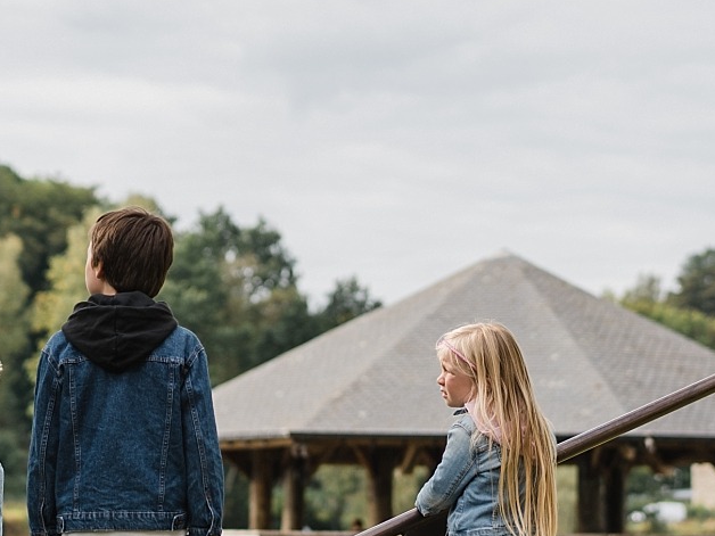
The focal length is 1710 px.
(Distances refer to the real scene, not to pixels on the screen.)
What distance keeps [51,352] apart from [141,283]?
316 millimetres

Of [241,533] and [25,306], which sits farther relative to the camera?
[25,306]

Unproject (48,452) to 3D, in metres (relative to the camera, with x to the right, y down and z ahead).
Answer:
(-0.83, 0.50, 4.57)

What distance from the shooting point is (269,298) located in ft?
209

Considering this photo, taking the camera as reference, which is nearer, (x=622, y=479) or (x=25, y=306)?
(x=622, y=479)

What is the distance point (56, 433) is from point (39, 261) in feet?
213

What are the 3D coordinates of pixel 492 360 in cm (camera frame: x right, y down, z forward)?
(41, 28, 520)

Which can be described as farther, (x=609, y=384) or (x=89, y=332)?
(x=609, y=384)

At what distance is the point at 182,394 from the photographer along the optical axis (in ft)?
15.1

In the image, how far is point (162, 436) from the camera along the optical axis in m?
4.58

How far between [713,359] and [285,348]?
4029 cm

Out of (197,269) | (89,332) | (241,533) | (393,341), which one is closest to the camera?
(89,332)

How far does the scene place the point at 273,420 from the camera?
780 inches

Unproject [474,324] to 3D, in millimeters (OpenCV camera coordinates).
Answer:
(350, 171, 5131)

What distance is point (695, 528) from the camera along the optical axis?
6060 cm

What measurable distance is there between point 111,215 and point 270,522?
17944mm

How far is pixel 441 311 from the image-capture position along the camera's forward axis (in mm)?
22410

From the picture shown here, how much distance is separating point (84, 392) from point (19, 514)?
168 feet

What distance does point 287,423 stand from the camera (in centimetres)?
1926

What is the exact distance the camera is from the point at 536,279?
23.6m

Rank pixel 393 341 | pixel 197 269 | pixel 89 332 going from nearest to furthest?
pixel 89 332 → pixel 393 341 → pixel 197 269

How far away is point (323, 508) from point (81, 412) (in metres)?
45.4

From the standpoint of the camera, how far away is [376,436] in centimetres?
1867
